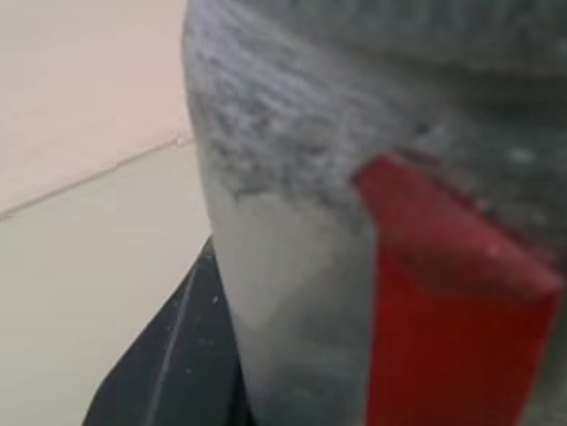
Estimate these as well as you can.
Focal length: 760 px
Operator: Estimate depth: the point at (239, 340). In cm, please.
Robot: I'd say 6.3cm.
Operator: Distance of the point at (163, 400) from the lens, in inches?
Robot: Maybe 2.5in.
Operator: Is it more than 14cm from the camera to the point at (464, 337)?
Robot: nope
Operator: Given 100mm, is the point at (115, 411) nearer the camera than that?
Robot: yep
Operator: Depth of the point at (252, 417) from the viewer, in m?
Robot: It's roughly 0.065m from the lens.
